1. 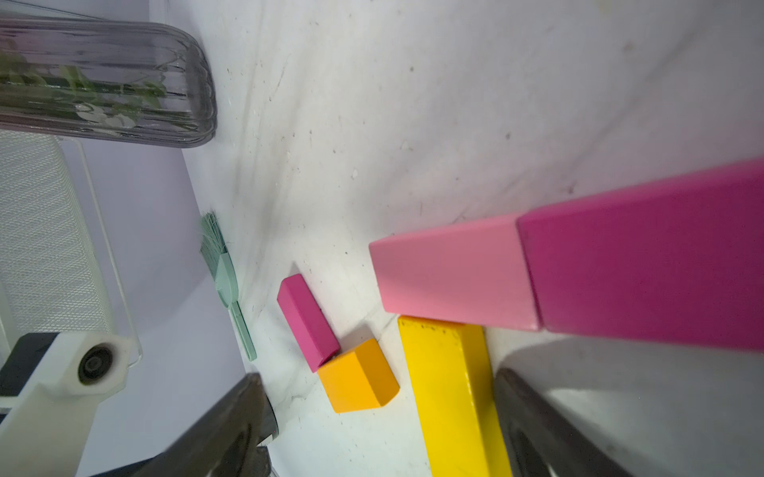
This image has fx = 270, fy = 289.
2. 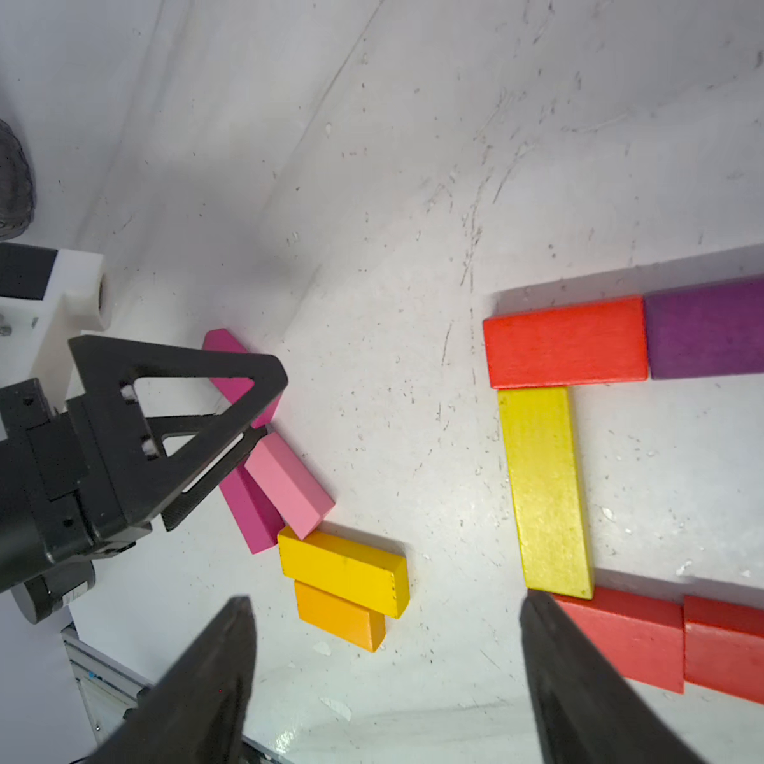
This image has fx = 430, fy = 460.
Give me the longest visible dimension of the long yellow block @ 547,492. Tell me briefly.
8.9cm, roughly.

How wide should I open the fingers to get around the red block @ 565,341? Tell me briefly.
It measures about 2.9cm.

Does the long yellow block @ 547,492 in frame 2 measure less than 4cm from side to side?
Yes.

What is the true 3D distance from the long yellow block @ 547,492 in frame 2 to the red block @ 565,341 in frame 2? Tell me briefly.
Somewhere around 6.2cm.

